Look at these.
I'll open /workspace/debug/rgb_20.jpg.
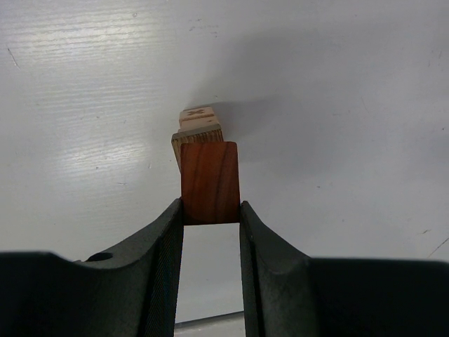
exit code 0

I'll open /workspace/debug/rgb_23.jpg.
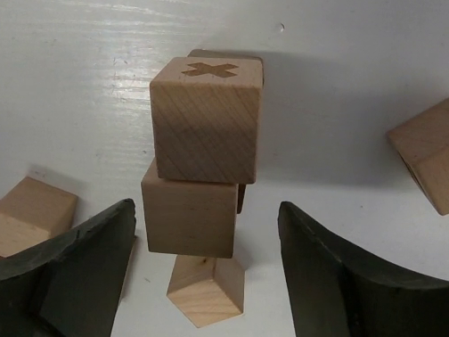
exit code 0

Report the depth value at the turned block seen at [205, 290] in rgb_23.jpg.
17.4 centimetres

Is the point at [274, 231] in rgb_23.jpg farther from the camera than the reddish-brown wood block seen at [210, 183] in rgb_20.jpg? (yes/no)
Yes

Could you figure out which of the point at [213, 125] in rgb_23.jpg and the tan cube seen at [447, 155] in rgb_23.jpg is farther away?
The tan cube seen at [447, 155] in rgb_23.jpg

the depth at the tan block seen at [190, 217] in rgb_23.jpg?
11.1 centimetres

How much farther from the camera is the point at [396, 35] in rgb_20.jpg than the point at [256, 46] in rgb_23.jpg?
13.4 centimetres

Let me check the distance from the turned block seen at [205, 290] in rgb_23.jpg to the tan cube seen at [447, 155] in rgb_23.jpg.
12.1 centimetres

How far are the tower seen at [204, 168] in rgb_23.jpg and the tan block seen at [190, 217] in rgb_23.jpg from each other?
1.9 centimetres

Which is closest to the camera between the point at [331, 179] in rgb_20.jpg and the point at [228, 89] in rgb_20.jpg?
The point at [228, 89] in rgb_20.jpg

